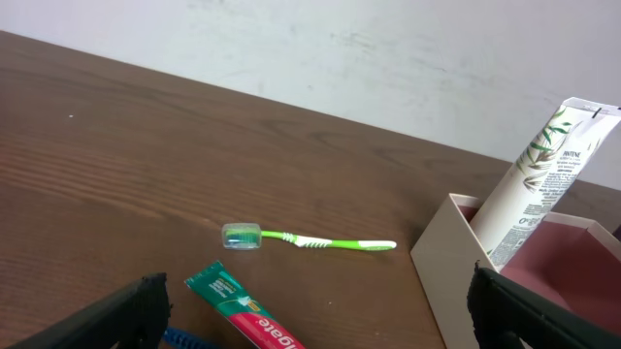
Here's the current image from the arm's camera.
**Question:** Is the strip of image to the left of the red-green toothpaste tube narrower than the strip to its right?
A: no
B: yes
**Answer:** B

**Question:** If the gripper swept sideways toward the red-green toothpaste tube, which of its sides, right or left, would the gripper reach first, as seen from the camera?
A: right
B: left
**Answer:** A

